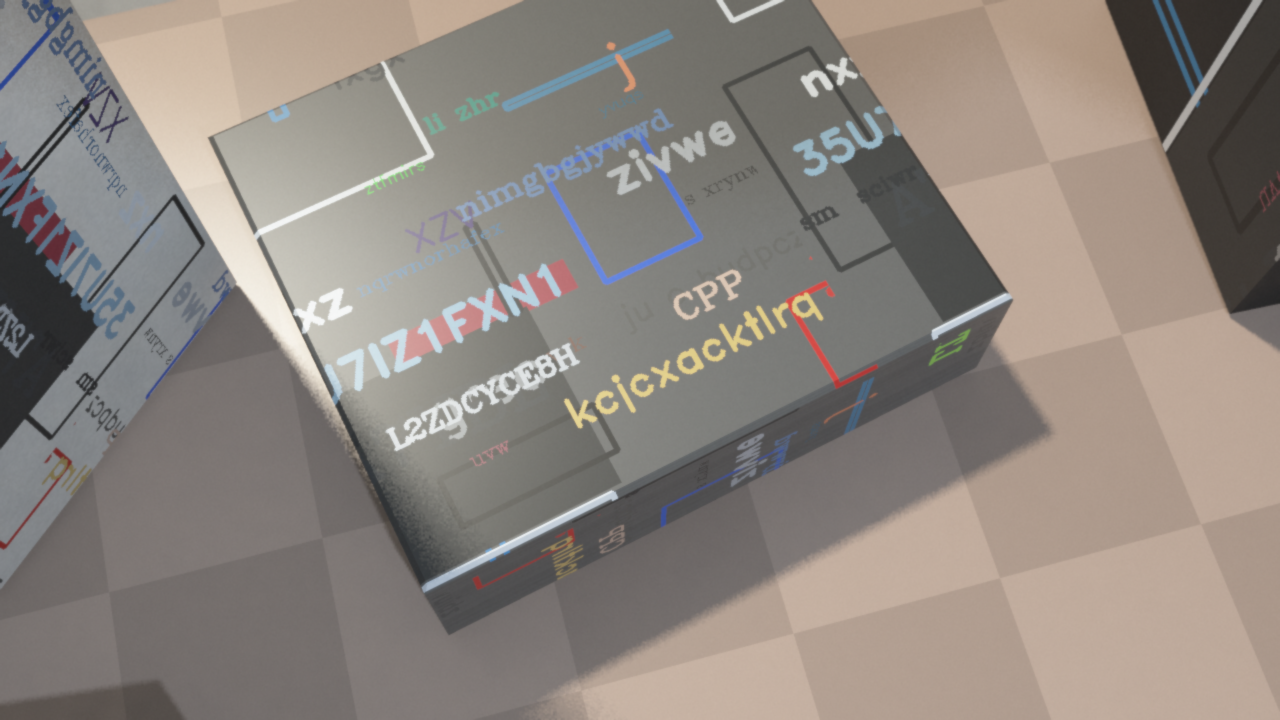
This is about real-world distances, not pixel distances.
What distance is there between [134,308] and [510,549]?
0.205ft

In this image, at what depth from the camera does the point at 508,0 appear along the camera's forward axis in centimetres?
24.5

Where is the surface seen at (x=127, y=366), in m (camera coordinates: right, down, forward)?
(-0.071, 0.001, 0.209)

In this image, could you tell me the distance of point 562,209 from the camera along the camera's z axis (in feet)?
0.66

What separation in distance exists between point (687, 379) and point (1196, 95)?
0.293 feet

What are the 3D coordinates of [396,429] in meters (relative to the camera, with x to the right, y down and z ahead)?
(-0.031, 0.009, 0.190)

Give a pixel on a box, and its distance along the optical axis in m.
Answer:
[603, 272], 0.199 m

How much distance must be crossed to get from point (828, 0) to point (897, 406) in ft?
0.23

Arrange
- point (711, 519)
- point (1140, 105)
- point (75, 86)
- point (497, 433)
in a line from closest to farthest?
point (75, 86) < point (497, 433) < point (711, 519) < point (1140, 105)

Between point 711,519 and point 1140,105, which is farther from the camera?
point 1140,105

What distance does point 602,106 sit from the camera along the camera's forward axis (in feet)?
0.68

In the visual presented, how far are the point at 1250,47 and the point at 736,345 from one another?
0.263 feet

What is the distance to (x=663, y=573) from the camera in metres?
0.21

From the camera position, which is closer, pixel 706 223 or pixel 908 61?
pixel 706 223

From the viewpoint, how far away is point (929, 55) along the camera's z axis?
24.1 cm

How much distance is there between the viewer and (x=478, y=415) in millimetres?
191

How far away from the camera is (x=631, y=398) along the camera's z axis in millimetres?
192

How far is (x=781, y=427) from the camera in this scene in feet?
0.65
